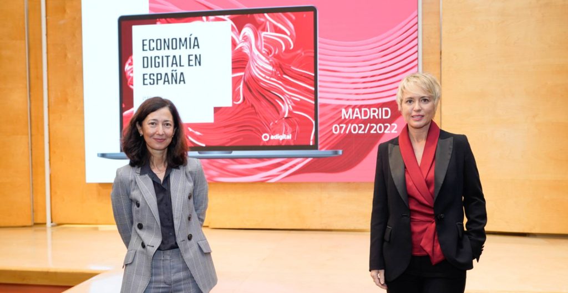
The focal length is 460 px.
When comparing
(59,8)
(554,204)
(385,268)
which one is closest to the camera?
(385,268)

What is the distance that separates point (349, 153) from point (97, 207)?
2.74 metres

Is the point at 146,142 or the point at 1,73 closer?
the point at 146,142

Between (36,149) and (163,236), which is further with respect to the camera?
(36,149)

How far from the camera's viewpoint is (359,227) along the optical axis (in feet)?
14.9

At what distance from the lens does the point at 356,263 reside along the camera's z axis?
11.0 feet

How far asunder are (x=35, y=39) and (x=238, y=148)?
259cm

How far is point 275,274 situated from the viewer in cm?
308

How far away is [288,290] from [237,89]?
2286 mm

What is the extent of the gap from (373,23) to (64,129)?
341cm

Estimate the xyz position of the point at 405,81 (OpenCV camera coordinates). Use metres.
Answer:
(0.41, -0.22, 1.55)

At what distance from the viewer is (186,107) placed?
14.8 ft

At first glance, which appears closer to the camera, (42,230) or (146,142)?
(146,142)

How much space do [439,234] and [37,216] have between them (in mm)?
4884

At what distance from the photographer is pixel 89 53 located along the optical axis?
4.73 meters

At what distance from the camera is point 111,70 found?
15.4 feet

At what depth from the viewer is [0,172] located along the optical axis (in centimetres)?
496

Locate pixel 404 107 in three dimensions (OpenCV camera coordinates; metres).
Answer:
(0.40, -0.13, 1.55)

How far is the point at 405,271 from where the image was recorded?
4.96 feet

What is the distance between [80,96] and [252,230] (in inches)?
91.2

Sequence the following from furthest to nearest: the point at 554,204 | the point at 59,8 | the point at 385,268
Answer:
the point at 59,8
the point at 554,204
the point at 385,268

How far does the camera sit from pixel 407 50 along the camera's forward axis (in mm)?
4324

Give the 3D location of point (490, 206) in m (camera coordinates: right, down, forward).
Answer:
(1.87, 0.55, 4.21)
